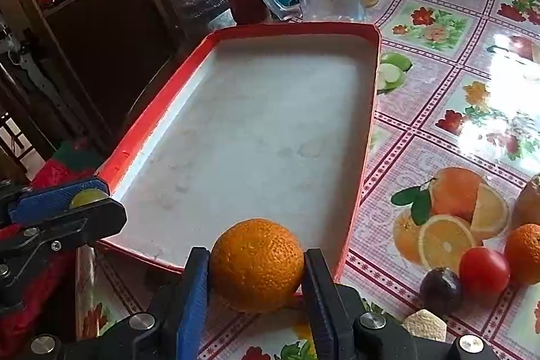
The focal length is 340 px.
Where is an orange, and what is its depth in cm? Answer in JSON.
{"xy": [258, 263], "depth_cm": 10.6}
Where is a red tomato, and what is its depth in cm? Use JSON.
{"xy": [485, 269], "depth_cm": 14.4}
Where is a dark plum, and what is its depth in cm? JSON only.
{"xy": [440, 289], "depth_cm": 15.0}
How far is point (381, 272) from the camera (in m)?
0.19
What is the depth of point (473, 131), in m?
0.24
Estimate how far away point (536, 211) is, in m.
0.16
